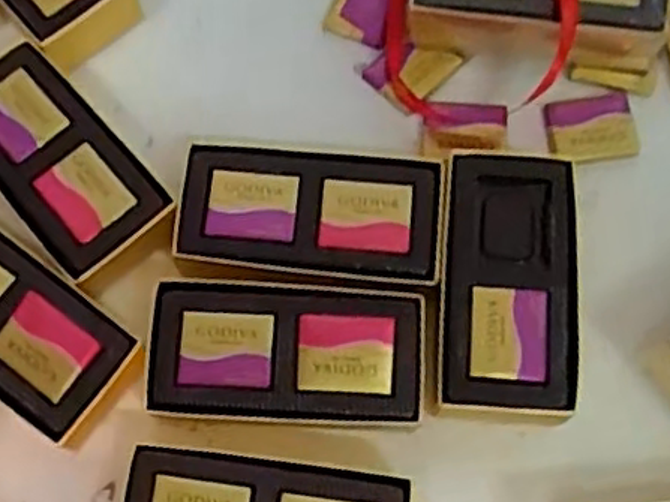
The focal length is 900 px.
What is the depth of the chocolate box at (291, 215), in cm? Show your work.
Opposite edges: (179, 204), (440, 225)
Actual span: about 11.8 cm
Apparent span = sqrt((440 - 179)^2 + (225 - 204)^2) = 262 px
Distance from the camera = focal length * actual span / apparent span = 900 * 11.8 / 262 = 40.5 cm
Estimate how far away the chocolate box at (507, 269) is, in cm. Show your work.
Opposite edges: (516, 156), (506, 413)
Actual span: about 11.1 cm
Apparent span = sqrt((516 - 506)^2 + (413 - 156)^2) = 257 px
Distance from the camera = focal length * actual span / apparent span = 900 * 11.1 / 257 = 38.9 cm
